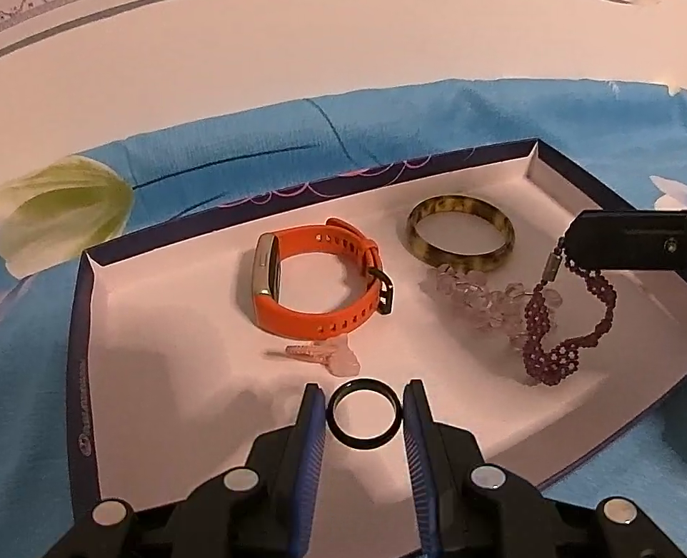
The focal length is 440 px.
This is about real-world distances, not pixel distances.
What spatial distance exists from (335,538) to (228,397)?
7.3 centimetres

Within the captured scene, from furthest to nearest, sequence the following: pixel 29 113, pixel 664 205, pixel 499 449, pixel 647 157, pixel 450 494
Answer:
pixel 647 157 > pixel 664 205 > pixel 29 113 > pixel 499 449 > pixel 450 494

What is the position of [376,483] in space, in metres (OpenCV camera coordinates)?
(0.011, 0.073, 0.146)

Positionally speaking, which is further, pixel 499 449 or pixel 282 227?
pixel 282 227

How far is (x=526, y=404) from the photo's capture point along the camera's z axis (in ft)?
0.543

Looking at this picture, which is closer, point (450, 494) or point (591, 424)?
point (450, 494)

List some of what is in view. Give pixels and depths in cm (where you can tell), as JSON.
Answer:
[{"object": "mottled bangle", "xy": [461, 236]}, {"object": "black ring", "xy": [363, 411]}, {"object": "pink charm", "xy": [318, 356], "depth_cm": 18.4}, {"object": "clear crystal bracelet", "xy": [475, 295]}, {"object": "orange watch", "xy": [318, 285], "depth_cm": 21.9}, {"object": "purple beaded bracelet", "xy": [565, 335]}]

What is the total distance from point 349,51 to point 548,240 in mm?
191

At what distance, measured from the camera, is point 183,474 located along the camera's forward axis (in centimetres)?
14.7

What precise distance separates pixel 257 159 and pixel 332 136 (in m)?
0.055

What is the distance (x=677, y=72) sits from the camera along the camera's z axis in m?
0.391

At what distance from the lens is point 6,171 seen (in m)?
0.246

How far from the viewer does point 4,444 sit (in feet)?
0.489

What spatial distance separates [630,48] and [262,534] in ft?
1.714

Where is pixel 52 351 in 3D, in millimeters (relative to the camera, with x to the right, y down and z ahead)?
(-151, 37, 189)

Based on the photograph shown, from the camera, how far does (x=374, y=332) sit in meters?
0.197

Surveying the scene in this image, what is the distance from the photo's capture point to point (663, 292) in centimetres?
20.3

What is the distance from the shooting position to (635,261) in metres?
0.123
